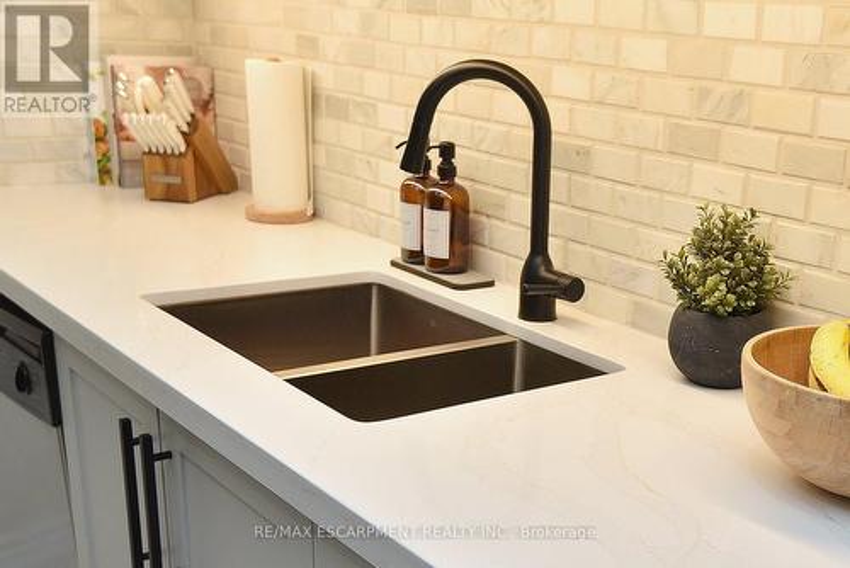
How far does the amber glass soap dispenser at (446, 220) extend at its longest (feet)? Format: JSON
Answer: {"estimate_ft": 0.7}
How long does the paper towel roll measure from end to end (feet)? Format: JSON
Answer: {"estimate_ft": 0.9}
Find the true width of the black ceramic planter. (in feet) Format: JSON
Answer: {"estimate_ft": 0.4}
How wide does the hand have to open to take the amber glass soap dispenser at (446, 220) (feet)? Format: JSON
Answer: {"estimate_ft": 0.2}
How long is the paper towel holder in reality (feet)? Format: JSON
Answer: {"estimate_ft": 1.0}
Is the breadth of the paper towel roll smaller than 0.2 feet? Format: JSON
Answer: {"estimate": false}
Work out which of the black ceramic planter and the paper towel holder is closer to the camera. Format: JSON
Answer: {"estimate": "black ceramic planter"}
